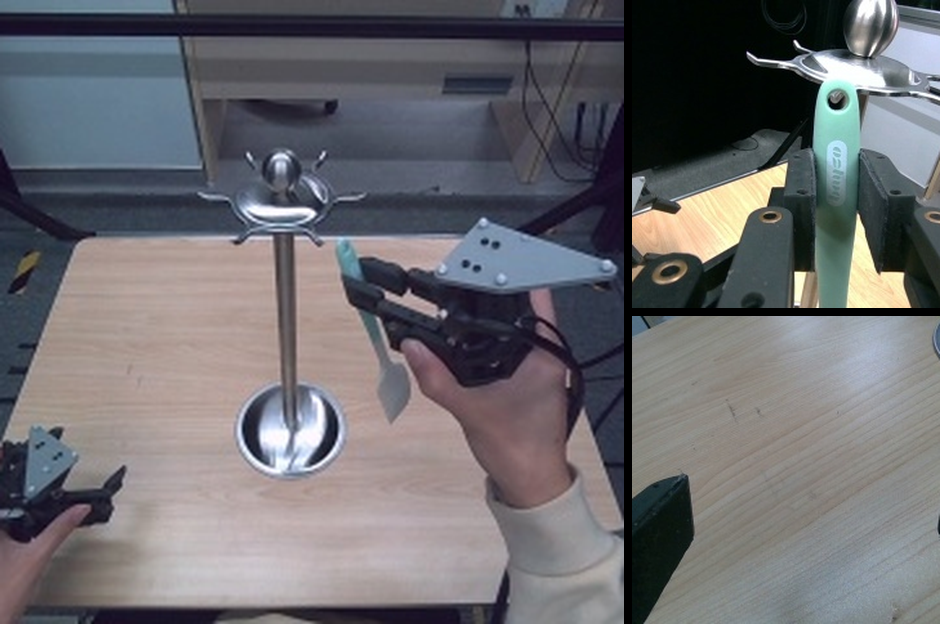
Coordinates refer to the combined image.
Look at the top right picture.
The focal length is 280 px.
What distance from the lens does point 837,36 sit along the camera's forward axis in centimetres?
150.6

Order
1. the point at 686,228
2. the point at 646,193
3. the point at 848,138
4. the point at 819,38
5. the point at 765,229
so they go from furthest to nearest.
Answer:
the point at 819,38
the point at 686,228
the point at 646,193
the point at 848,138
the point at 765,229

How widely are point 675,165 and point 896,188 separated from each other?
1.73 meters

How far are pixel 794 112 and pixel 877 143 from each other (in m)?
0.59

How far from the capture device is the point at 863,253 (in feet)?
1.73

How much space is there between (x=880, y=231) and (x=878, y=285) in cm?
46.6

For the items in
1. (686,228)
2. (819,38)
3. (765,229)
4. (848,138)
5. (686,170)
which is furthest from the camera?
(686,170)

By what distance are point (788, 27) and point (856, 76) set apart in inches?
58.71

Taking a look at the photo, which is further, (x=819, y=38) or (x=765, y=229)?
(x=819, y=38)

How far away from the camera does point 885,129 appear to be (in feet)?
5.42

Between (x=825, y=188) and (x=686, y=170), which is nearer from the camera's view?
(x=825, y=188)

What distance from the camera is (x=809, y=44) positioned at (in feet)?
5.22

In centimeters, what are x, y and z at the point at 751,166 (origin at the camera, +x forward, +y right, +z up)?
(171.3, -20.4, -7.8)

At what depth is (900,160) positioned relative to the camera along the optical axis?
64.01 inches

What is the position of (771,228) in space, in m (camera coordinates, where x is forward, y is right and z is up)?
(0.066, -0.003, -0.017)

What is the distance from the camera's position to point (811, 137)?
1771 mm

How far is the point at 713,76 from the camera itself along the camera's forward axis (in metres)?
1.47

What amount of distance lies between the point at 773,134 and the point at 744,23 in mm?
821

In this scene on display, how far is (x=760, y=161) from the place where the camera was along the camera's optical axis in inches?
69.38

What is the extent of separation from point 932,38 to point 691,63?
1160 mm

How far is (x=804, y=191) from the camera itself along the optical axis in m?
0.08

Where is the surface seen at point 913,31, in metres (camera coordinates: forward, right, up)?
(1.350, 0.643, 0.617)

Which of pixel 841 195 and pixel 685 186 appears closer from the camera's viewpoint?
pixel 841 195
